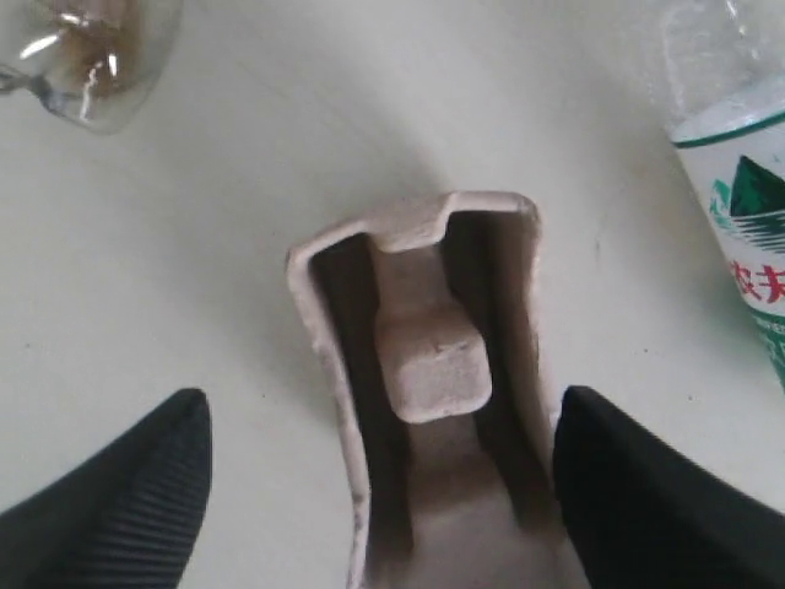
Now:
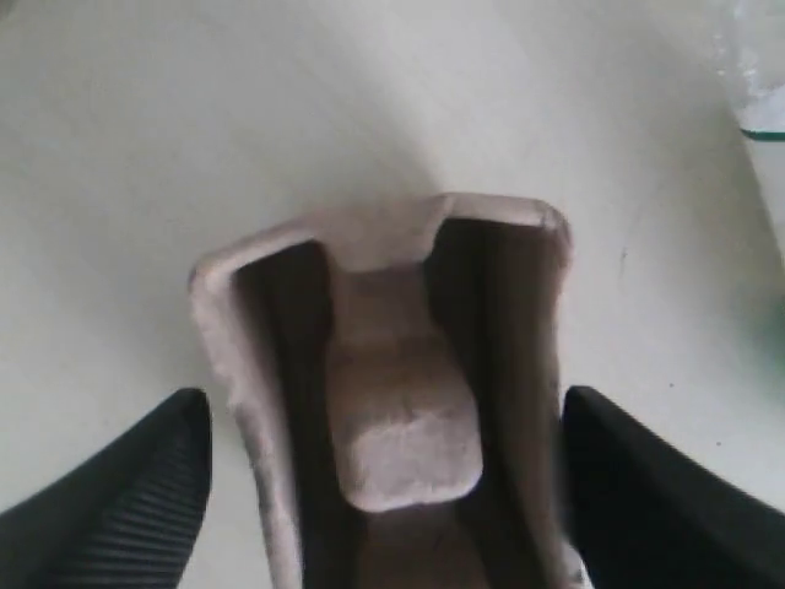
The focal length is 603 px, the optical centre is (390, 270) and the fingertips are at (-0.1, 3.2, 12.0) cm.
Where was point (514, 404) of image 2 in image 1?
[516, 351]
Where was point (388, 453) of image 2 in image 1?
[424, 378]
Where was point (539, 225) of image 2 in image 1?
[516, 210]
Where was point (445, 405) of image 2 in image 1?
[462, 341]
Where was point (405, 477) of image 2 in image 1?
[437, 395]
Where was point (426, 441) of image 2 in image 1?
[450, 367]
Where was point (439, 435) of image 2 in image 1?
[459, 362]
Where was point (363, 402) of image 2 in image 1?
[404, 343]
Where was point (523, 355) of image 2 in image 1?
[517, 309]
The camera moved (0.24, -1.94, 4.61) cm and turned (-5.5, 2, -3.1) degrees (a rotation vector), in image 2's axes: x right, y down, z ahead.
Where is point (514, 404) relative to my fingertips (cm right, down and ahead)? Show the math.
Same point in image 1: (516, 351)
Lens distortion: small
Corrected for the turn = (516, 351) rotated by (5.5, -2, 3.1) degrees = (490, 298)
Parallax in y = 298 - 404 = -106 px
Pixels from centre = 298 - 270 = 28 px
Depth = (focal length · move down - pixels from centre · move ahead) / parallax = (603 · (-1.94) - 28 · 4.61) / (-106) = (-1169.82 - 129.08) / (-106) = -1298.9 / (-106) = 12.3 cm
Right of the camera = (x - centre x) · depth / focal length = (514 - 390) · 12.3 / 603 = 2.5 cm
Down from the camera = (y - centre y) · depth / focal length = (404 - 270) · 12.3 / 603 = 2.7 cm
Offset = (right, down, depth) - fingertips = (2.5, 2.7, 12.3) - (-0.1, 3.2, 12.0) = (2.6, -0.5, 0.3) cm
Would closing now pinch that exact spot? maybe
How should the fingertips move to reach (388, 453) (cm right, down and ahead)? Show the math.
Same point in image 1: (424, 378)
Lens distortion: small
Corrected for the turn = (424, 378) rotated by (5.5, -2, 3.1) degrees = (398, 320)
Parallax in y = 320 - 453 = -133 px
Pixels from centre = 320 - 270 = 50 px
Depth = (focal length · move down - pixels from centre · move ahead) / parallax = (603 · (-1.94) - 50 · 4.61) / (-133) = (-1169.82 - 230.5) / (-133) = -1400.32 / (-133) = 10.5 cm
Right of the camera = (x - centre x) · depth / focal length = (388 - 390) · 10.5 / 603 = 0.0 cm
Down from the camera = (y - centre y) · depth / focal length = (453 - 270) · 10.5 / 603 = 3.2 cm
Offset = (right, down, depth) - fingertips = (0.0, 3.2, 10.5) - (-0.1, 3.2, 12.0) = (0.1, 0.0, -1.5) cm
Would closing now pinch that exact spot? yes
